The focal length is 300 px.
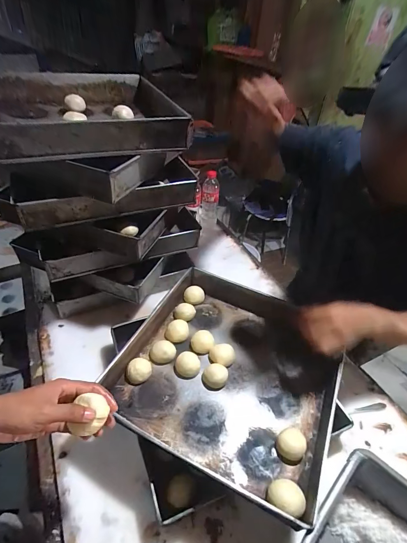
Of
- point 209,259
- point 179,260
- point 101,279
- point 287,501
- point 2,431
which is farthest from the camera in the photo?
point 209,259

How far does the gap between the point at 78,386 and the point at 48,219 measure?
0.395 meters

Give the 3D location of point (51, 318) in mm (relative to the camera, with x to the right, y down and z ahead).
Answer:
(-431, 132, 838)

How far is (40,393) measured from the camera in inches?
15.90

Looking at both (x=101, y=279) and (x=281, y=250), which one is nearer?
(x=101, y=279)

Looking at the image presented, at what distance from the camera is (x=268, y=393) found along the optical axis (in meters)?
0.636

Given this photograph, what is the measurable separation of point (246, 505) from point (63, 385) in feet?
1.307

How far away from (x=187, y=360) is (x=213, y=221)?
0.692 meters

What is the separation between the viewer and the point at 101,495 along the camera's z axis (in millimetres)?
545

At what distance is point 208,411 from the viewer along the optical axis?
59.7 centimetres

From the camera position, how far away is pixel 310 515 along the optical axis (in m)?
0.439

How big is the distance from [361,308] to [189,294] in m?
0.418

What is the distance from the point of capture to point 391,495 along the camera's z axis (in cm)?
49.5

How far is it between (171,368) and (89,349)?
251 millimetres

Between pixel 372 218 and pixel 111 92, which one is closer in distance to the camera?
pixel 372 218

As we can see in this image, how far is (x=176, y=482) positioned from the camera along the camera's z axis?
1.805ft

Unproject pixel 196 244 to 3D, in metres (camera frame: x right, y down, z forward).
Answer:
(-0.021, -0.077, 0.849)

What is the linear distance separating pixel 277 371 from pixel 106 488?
1.349ft

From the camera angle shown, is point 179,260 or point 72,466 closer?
point 72,466

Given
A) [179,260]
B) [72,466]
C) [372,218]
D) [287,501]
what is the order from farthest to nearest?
[179,260]
[372,218]
[72,466]
[287,501]

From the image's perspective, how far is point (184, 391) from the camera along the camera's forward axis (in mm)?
626

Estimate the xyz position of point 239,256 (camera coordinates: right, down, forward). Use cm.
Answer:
(13.3, -5.4, 110.2)

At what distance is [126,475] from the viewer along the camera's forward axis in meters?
0.568
